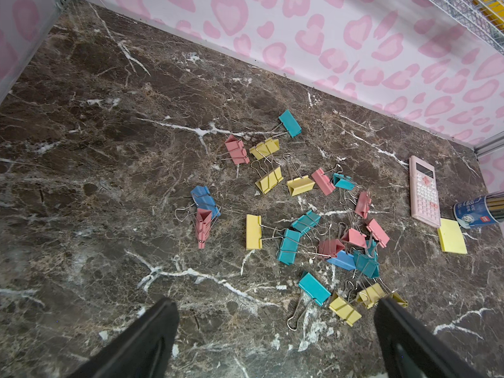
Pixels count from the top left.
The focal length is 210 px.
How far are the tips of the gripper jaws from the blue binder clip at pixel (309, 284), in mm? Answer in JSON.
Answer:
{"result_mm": 277}
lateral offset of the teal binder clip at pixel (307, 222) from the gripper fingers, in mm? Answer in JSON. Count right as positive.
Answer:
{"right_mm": 56}
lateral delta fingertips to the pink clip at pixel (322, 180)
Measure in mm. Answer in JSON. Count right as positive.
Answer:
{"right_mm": 91}
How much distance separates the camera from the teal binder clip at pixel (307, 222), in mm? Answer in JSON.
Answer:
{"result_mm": 381}
